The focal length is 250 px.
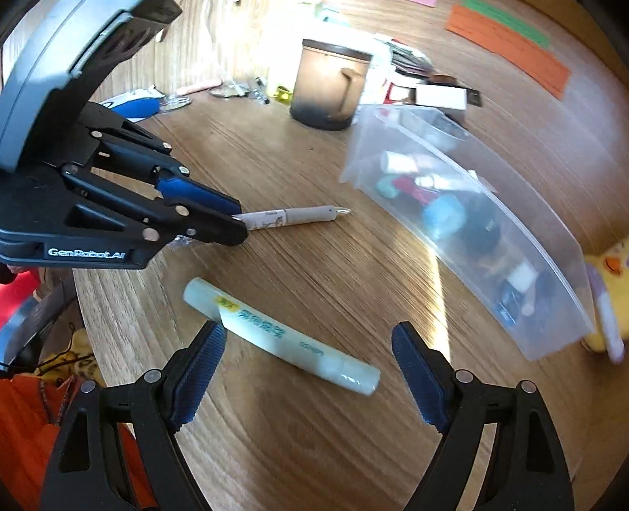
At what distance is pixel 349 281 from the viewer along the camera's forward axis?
0.158m

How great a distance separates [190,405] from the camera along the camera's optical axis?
2.52 inches

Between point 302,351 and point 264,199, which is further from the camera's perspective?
point 264,199

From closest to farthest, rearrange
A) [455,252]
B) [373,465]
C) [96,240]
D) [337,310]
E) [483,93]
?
[96,240] → [373,465] → [337,310] → [455,252] → [483,93]

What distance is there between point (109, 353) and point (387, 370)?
0.155 metres

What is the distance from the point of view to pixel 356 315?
0.472 ft

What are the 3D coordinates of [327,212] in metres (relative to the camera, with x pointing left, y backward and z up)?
(-0.009, -0.181, 0.032)

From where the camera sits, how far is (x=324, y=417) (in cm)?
10.4

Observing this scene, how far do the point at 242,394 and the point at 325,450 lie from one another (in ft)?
0.162

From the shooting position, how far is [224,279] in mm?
139

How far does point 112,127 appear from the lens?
0.321 ft

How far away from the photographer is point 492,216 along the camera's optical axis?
13.5cm

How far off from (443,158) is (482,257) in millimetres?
77

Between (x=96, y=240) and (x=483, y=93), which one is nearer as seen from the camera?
(x=96, y=240)

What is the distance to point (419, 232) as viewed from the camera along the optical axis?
19.2cm

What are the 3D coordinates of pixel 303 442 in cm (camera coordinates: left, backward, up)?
(0.5, -9.4, -8.8)

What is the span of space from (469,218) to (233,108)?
321 mm

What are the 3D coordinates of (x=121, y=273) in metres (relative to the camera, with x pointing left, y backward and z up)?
(0.120, -0.122, -0.011)

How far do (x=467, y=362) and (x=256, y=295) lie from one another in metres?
0.147

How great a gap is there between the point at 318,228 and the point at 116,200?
13.3cm

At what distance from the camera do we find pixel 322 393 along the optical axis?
4.38 inches

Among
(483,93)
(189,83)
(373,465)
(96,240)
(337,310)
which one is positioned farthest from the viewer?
(189,83)
